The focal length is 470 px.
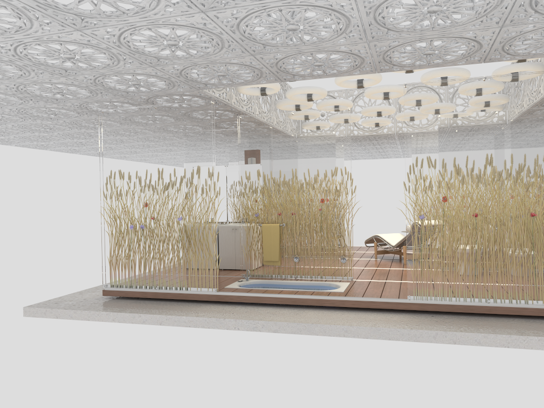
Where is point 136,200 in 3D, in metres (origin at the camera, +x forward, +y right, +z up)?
(6.72, -1.93, 0.05)

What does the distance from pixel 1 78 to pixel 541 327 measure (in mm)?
6821

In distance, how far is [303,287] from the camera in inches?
270

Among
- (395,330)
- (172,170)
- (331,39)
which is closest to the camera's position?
(331,39)

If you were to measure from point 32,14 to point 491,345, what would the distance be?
17.1 feet

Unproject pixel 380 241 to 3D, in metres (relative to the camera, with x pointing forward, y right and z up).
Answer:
(10.03, 2.30, -0.80)

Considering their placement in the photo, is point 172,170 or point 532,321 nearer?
point 532,321

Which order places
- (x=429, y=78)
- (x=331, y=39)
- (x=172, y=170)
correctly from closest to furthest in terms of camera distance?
(x=331, y=39), (x=172, y=170), (x=429, y=78)

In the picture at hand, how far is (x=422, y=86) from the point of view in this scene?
5.58 meters

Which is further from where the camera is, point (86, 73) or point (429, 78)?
point (429, 78)

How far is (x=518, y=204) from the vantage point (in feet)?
17.4

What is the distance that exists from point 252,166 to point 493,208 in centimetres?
363

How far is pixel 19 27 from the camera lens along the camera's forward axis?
413cm

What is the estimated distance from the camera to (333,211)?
7.17m

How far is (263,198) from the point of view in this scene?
749cm

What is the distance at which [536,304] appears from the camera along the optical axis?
5275 millimetres

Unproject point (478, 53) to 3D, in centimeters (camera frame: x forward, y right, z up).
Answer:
(513, 225, 164)

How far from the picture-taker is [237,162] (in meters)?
8.94

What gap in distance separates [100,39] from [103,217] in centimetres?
312

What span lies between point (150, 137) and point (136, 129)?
0.25 meters

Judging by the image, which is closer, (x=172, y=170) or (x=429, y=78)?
(x=172, y=170)

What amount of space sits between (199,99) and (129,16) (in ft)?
10.8

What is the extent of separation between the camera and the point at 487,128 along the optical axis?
5.39m
